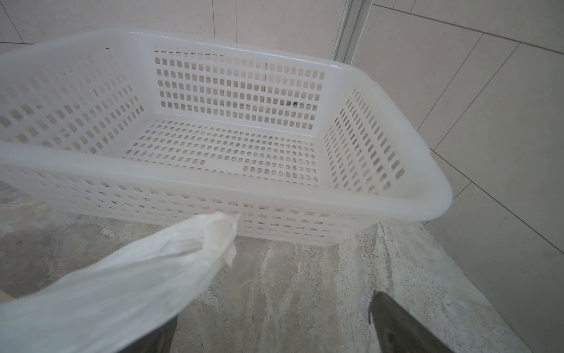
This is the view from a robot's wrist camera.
How far is the white basket at pixel x=181, y=126 in front of your fingers, counting only the direction they point (mm)? Answer: approximately 262 millimeters
Estimate the left/right move needed to align the gripper with the white basket at pixel x=181, y=126. (Unit: mm) Answer: left: 158 millimeters
How much up or down, in gripper terms, separates the jaws' aim from the white basket at pixel x=181, y=126 (mm)? Answer: up: 19 millimeters
